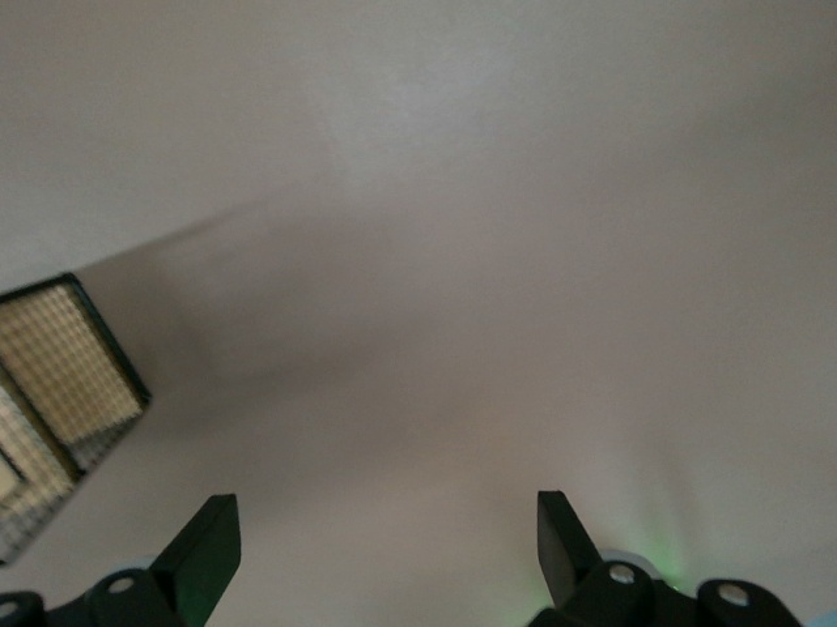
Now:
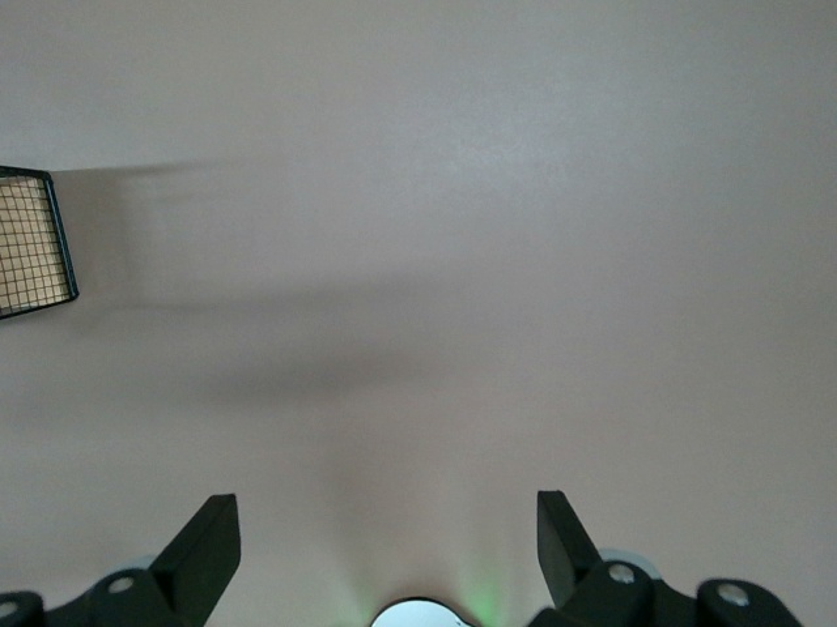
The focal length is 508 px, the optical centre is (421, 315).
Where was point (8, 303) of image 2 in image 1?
[81, 433]
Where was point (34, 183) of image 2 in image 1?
[61, 291]
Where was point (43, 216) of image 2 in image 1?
[86, 324]
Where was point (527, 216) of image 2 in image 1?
[619, 150]
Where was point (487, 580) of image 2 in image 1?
[660, 532]
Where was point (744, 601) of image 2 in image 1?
on the gripper
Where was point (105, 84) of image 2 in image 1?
[104, 149]
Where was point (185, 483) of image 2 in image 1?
[331, 549]
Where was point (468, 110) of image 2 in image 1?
[529, 51]
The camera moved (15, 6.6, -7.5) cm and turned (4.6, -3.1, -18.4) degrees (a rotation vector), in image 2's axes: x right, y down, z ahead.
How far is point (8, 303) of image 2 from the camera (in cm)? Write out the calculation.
Match in image 1: (81, 433)
Lens distortion: small
Corrected for the turn = (81, 433) rotated by (-4.6, 3.1, 18.4) degrees = (90, 363)
Shift in x = 90 − 8 = 82 px
Pixels from centre = 90 − 421 = -331 px
Depth = (focal length × move right − pixels from centre × move ahead) ÷ shift = (508 × 15 − (-331) × (-7.5)) ÷ 82 = (7620 − 2482.5) ÷ 82 = 5137.5 ÷ 82 = 62.7 cm
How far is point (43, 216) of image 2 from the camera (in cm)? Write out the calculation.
Match in image 1: (86, 324)
Lens distortion: small
Corrected for the turn = (86, 324) rotated by (-4.6, 3.1, 18.4) degrees = (132, 265)
Shift in x = 132 − 43 = 89 px
Pixels from centre = 132 − 421 = -289 px
Depth = (focal length × move right − pixels from centre × move ahead) ÷ shift = (508 × 15 − (-289) × (-7.5)) ÷ 89 = (7620 − 2167.5) ÷ 89 = 5452.5 ÷ 89 = 61.3 cm
